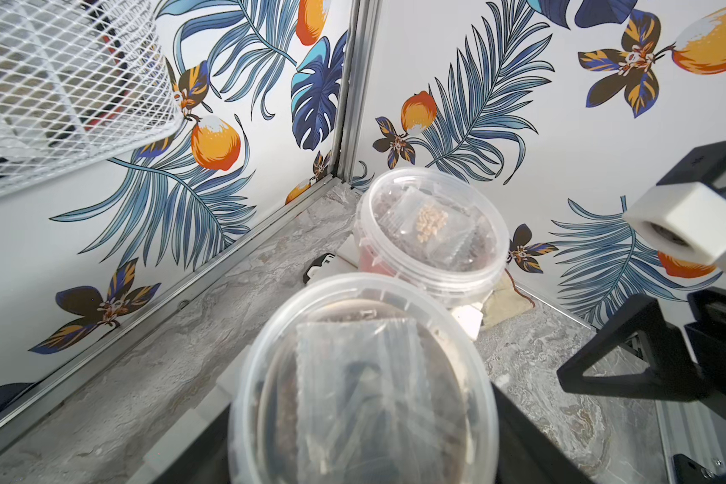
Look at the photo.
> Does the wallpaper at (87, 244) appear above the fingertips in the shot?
Yes
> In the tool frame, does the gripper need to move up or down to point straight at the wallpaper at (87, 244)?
Down
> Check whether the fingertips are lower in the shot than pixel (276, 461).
No
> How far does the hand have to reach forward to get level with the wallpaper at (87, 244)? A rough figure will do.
About 0.22 m
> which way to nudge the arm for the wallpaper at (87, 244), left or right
Left
